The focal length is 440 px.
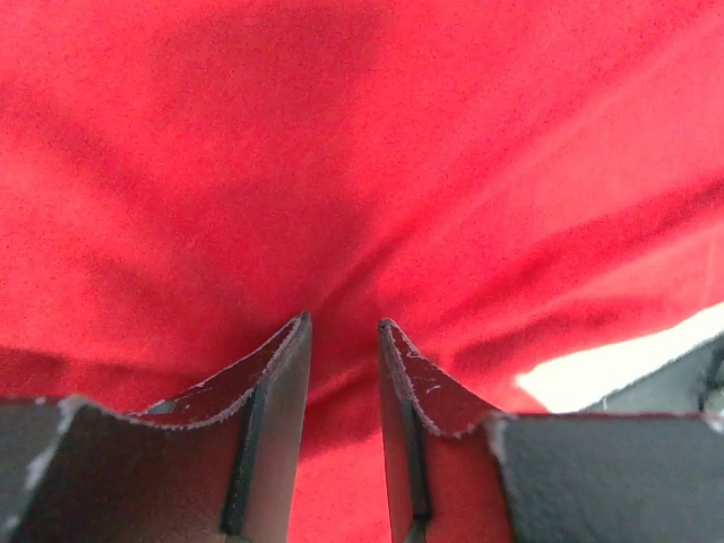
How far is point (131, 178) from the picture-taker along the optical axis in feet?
0.382

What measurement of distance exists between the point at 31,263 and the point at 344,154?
91mm

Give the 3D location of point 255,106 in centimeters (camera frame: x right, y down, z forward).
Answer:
(-2.9, -4.6, 12.1)

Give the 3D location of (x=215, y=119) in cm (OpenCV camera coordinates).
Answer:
(-3.9, -4.2, 11.9)

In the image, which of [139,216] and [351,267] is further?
[351,267]

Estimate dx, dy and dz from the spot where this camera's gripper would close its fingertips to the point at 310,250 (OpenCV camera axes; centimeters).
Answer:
(-1.0, -2.5, -0.6)

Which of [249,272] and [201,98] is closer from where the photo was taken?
[201,98]

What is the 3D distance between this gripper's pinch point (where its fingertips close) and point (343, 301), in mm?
10

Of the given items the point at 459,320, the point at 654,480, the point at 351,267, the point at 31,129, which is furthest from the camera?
the point at 459,320

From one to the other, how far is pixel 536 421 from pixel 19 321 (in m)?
0.137

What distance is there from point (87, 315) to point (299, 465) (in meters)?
0.100

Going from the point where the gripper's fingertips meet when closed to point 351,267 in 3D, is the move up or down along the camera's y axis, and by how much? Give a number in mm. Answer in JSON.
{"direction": "up", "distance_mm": 20}

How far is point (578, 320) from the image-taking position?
21.1 centimetres

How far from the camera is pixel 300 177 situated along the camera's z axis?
133 mm

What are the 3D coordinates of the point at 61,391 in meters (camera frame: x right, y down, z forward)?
(-0.089, 0.035, 0.131)

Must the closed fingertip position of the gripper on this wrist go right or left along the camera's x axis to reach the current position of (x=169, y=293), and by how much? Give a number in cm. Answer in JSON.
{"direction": "left", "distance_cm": 5.2}

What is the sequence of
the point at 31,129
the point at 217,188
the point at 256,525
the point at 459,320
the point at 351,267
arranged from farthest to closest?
the point at 459,320, the point at 351,267, the point at 217,188, the point at 31,129, the point at 256,525

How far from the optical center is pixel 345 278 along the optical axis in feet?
0.498

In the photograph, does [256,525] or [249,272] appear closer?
[256,525]

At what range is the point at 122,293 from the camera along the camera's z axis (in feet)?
0.421

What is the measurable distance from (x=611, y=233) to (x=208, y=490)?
0.627ft

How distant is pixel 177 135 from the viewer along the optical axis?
0.382 ft

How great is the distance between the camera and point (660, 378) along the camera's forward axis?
0.303 m

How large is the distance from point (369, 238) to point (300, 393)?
56 millimetres

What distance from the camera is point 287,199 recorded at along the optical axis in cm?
13.5

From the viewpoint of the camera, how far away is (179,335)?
13.9cm

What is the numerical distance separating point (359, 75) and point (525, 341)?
0.142m
